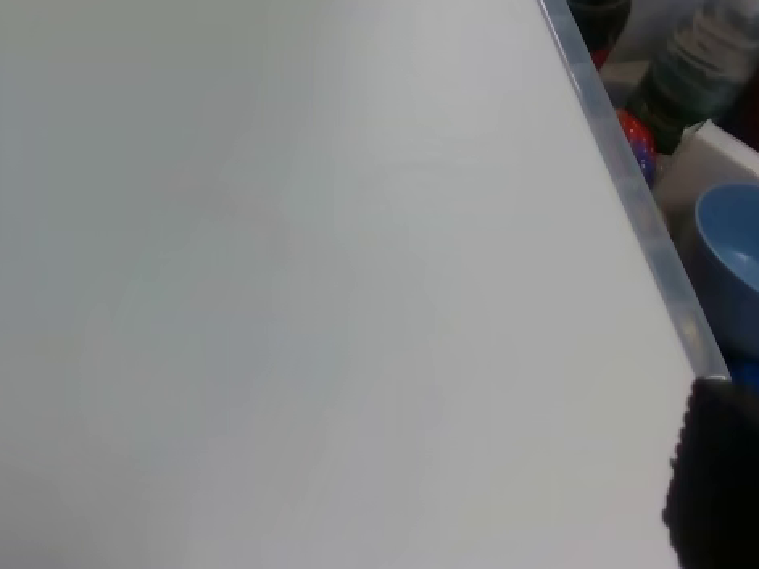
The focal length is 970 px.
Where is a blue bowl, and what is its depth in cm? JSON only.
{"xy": [725, 252], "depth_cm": 62.3}
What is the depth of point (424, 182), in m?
0.44
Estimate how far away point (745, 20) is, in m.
0.60
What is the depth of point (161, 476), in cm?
36.0
